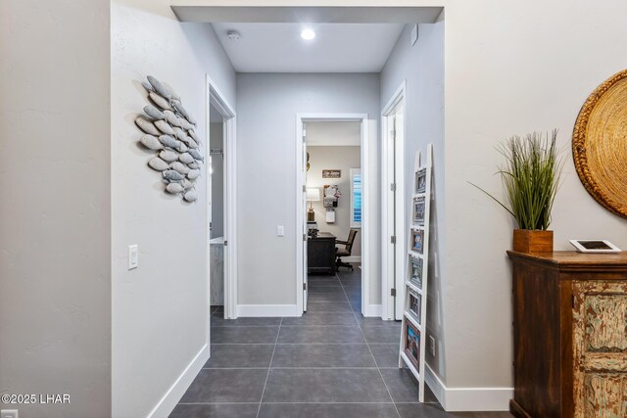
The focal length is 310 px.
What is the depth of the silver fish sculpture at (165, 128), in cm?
174.5
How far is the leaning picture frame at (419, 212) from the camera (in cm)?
237.3
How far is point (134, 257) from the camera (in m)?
1.524
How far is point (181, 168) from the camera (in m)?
1.990
